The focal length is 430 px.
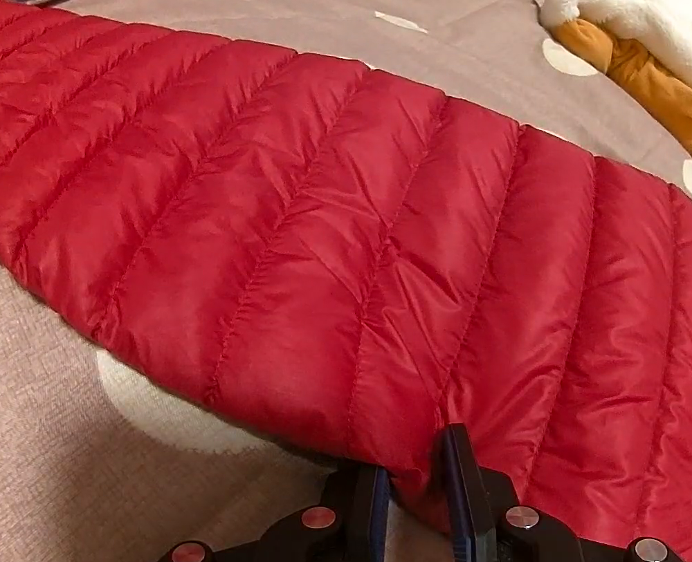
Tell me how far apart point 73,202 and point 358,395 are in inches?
3.79

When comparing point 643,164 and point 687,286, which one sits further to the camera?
point 643,164

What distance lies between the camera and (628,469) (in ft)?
0.295

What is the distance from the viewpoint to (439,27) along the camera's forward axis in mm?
382

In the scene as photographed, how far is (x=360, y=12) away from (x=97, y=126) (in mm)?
303

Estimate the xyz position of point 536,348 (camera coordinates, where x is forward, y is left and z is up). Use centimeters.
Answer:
(10.7, -5.2, -1.8)

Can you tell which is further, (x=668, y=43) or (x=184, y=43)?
(x=668, y=43)

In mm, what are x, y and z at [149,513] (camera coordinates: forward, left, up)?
(79, 47, -50)

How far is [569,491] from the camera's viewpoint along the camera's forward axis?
9.0 centimetres

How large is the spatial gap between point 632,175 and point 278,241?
14.4cm

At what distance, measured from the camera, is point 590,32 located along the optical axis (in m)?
0.370

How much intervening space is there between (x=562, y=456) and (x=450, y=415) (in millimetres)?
33

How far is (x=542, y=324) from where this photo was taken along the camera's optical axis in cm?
11.0

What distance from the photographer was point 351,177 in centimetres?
12.6

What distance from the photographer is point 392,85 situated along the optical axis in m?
0.154

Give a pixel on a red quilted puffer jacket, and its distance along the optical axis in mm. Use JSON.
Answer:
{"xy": [344, 242], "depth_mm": 115}

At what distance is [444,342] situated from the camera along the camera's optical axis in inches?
4.29

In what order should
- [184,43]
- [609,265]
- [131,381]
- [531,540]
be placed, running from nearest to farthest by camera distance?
[531,540], [131,381], [609,265], [184,43]
